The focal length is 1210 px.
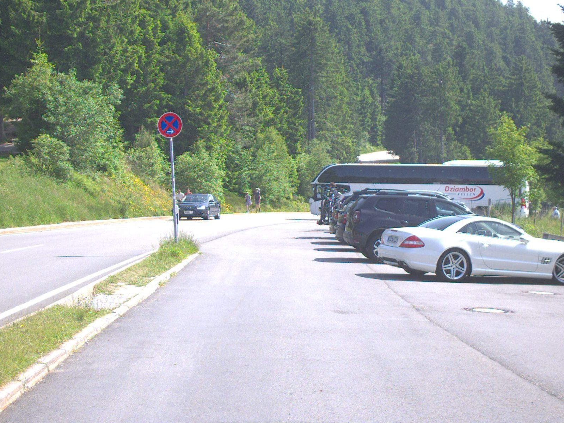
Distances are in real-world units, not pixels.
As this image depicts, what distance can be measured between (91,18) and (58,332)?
66583mm

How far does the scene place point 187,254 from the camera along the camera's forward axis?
85.3 ft

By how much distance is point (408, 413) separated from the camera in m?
8.62

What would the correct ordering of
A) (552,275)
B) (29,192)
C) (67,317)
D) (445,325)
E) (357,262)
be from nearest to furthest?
(67,317)
(445,325)
(552,275)
(357,262)
(29,192)

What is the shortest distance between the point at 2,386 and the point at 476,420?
334 centimetres

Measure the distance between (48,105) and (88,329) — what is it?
5907cm

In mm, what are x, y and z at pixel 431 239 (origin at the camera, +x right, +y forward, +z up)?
(2877, 23210, -528)

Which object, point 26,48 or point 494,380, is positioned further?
point 26,48

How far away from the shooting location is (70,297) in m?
17.2

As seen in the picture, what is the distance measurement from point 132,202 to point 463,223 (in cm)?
4757

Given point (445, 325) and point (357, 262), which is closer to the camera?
point (445, 325)

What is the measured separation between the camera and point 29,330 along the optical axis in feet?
40.0

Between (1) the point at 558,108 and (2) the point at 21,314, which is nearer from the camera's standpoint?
(2) the point at 21,314

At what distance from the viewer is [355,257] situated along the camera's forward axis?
2891 centimetres

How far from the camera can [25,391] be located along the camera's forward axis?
8.85m

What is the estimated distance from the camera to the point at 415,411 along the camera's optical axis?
8.82 meters

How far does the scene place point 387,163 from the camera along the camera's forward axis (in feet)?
236

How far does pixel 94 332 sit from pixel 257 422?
16.4 feet

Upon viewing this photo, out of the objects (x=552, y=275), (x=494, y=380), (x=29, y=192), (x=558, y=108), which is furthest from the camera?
(x=29, y=192)

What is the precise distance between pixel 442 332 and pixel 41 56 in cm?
6724

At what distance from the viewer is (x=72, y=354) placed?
10991 millimetres

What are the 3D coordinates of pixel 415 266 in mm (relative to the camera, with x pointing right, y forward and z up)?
(2582, 23339, -1057)

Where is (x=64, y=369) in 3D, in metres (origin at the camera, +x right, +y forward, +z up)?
(-1.89, 10.46, -1.36)
